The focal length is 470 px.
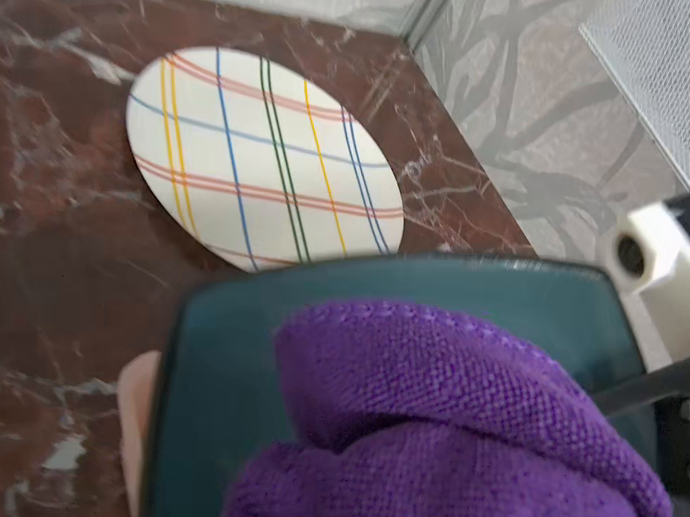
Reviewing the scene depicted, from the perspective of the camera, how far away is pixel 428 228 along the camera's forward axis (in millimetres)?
543

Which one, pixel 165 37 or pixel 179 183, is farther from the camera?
pixel 165 37

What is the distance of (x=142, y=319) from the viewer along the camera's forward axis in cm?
34.3

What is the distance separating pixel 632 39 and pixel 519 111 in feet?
0.588

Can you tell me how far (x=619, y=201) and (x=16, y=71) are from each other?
638 mm

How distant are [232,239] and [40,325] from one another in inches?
5.42

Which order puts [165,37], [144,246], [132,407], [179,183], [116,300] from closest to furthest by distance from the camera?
1. [132,407]
2. [116,300]
3. [144,246]
4. [179,183]
5. [165,37]

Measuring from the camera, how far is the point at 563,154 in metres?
0.649

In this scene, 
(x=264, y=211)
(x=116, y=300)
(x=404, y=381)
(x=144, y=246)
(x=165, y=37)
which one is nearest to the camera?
(x=404, y=381)

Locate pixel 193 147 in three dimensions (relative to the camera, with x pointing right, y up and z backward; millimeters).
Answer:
(-121, 84, -440)

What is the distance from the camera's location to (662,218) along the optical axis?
0.640ft

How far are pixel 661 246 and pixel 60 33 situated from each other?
0.467 metres

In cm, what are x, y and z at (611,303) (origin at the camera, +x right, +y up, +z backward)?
(12.3, -1.9, -19.7)

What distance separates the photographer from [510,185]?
72.0cm

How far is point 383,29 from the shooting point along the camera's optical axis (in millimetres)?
754

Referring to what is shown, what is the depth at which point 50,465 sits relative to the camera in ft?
0.910

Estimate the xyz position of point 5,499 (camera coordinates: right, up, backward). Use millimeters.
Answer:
(-168, -116, -262)

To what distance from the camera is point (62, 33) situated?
445mm

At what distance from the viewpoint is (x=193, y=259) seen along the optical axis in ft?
1.266

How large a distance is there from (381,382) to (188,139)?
402mm

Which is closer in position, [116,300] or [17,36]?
[116,300]

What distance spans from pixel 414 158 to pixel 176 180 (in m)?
0.295

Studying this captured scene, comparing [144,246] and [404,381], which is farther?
[144,246]
